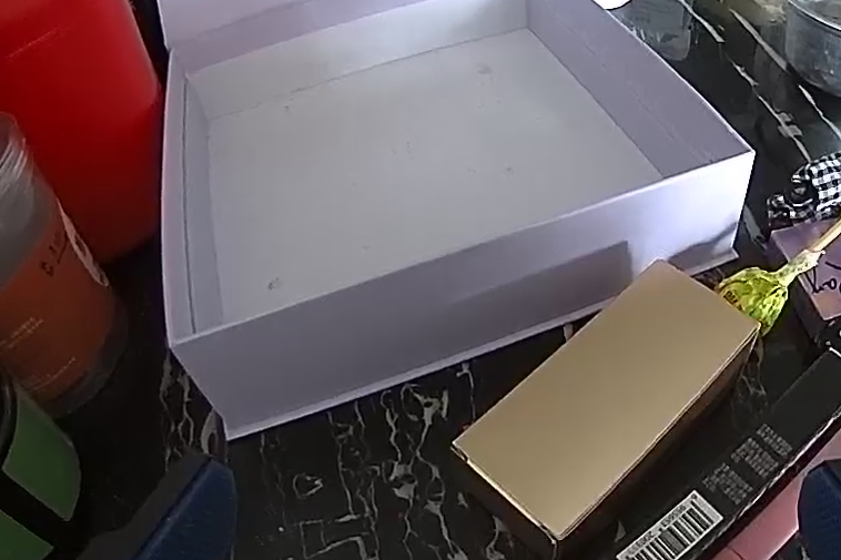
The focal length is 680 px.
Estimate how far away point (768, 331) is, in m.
0.248
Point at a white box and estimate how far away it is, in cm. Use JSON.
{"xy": [424, 159], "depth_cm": 33.8}
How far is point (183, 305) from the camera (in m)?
0.226
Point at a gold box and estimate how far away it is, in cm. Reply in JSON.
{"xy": [554, 454], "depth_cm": 19.2}
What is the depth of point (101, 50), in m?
0.252
